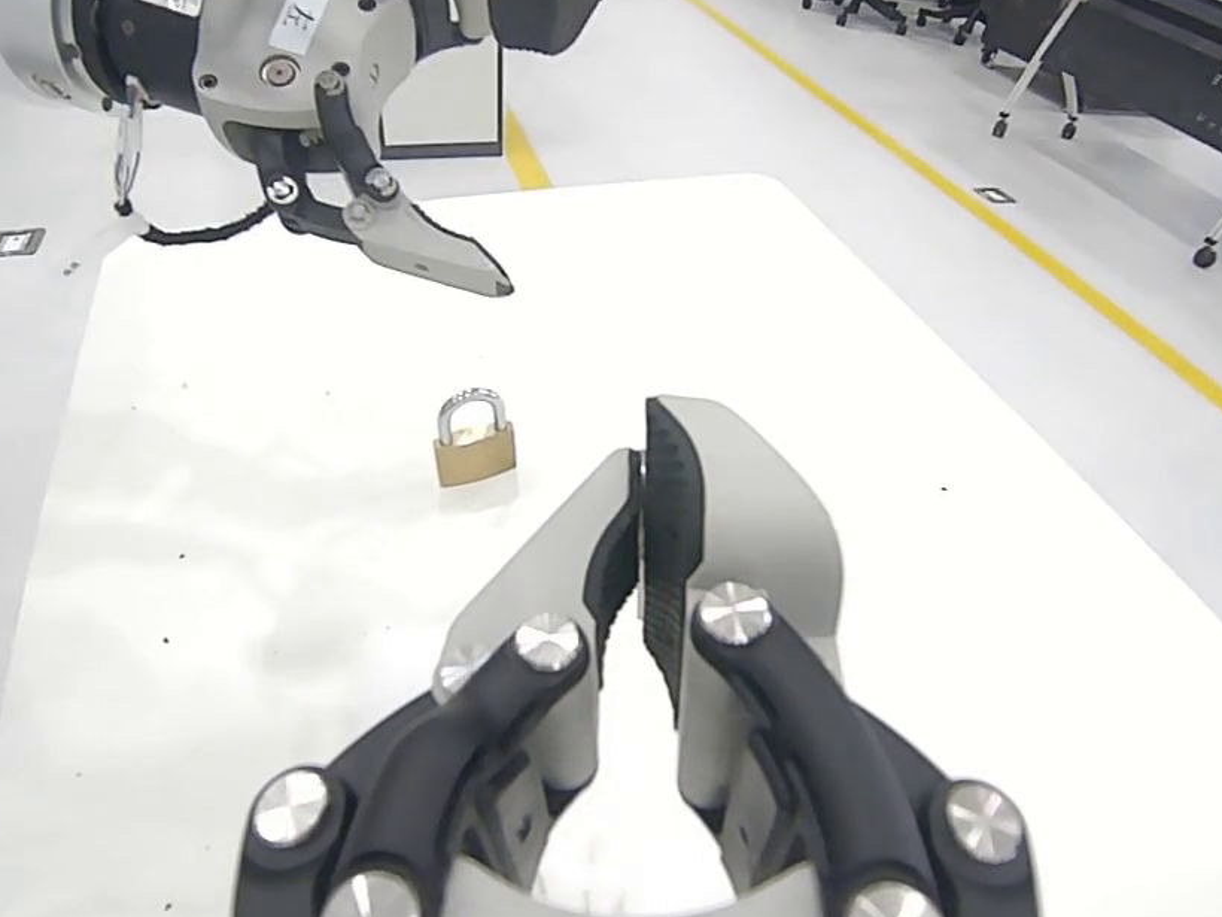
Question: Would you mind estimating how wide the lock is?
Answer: 4.4 cm

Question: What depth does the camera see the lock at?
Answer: 39.3 cm

